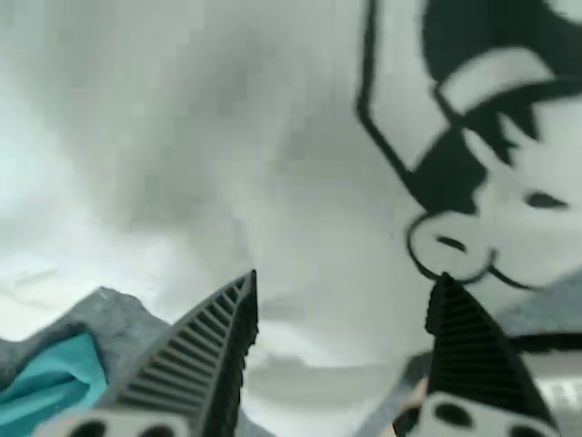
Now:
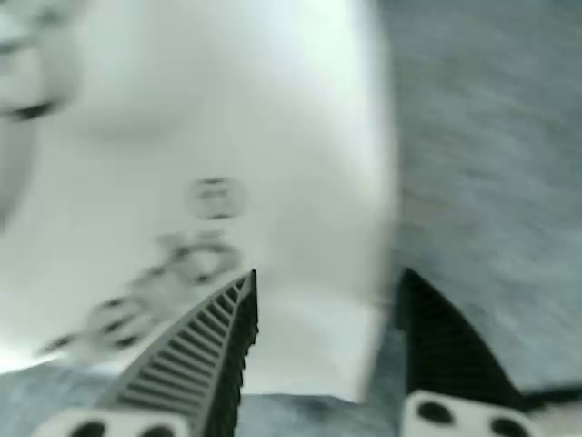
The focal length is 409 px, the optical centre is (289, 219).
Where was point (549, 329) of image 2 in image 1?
[577, 276]
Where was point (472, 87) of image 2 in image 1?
out of view
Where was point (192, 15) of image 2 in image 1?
out of view
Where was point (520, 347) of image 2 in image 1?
[549, 288]
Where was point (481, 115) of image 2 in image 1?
out of view
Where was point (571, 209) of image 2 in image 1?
out of view
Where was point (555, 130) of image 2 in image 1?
out of view
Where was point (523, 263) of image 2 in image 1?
out of view
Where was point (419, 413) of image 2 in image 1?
on the gripper
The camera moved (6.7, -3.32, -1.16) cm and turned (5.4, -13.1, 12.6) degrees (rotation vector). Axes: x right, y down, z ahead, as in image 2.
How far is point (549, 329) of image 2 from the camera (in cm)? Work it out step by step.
In image 1: (577, 276)
Lens distortion: small
Corrected for the turn = (577, 276) rotated by (-5.4, 13.1, -12.6) degrees = (764, 241)
Parallax in x = 764 - 549 = 215 px
Pixels from centre = 764 - 289 = 475 px
Depth = (focal length · move right - pixels from centre · move ahead) / parallax = (409 · 6.7 - 475 · (-1.16)) / 215 = (2740.3 - (-551)) / 215 = 3291.3 / 215 = 15.3 cm
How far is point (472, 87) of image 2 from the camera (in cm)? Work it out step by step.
In image 1: out of view, so can't triangulate
Depth ≈ 12.1 cm
